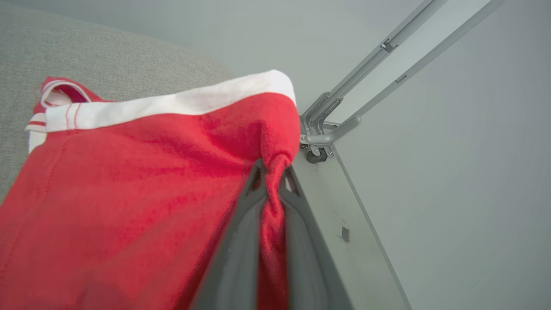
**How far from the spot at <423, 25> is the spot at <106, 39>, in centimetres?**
85.3

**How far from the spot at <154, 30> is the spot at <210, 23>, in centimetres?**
13.9

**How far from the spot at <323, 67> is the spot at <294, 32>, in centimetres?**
19.9

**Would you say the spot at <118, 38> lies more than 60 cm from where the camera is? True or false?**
false

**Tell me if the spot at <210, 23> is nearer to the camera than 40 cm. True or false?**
false

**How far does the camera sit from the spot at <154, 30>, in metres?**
0.512

